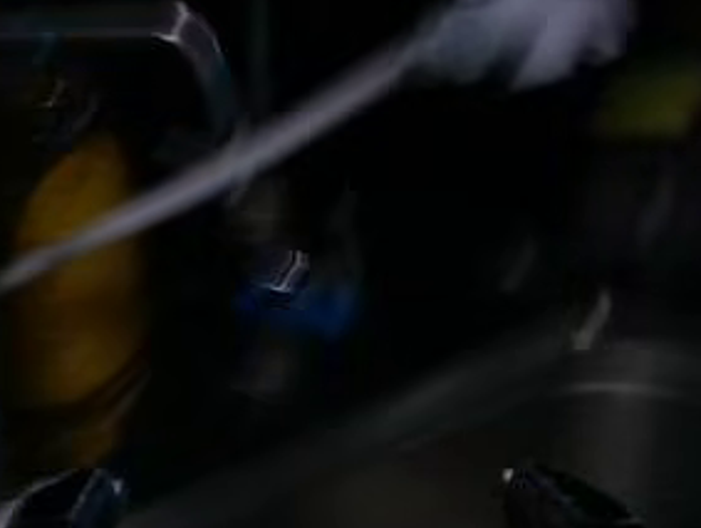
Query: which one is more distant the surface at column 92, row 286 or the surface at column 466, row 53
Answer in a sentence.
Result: The surface at column 92, row 286 lies farther out.
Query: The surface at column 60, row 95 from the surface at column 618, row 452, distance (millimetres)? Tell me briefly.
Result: About 443mm apart.
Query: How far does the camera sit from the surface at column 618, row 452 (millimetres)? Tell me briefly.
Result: About 709mm.
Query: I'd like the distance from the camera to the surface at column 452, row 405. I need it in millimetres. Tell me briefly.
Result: 647mm from the camera.
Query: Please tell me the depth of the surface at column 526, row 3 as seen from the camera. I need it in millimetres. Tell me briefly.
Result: Estimated at 435mm.
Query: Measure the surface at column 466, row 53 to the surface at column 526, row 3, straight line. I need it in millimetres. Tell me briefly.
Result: Best guess: 30mm.
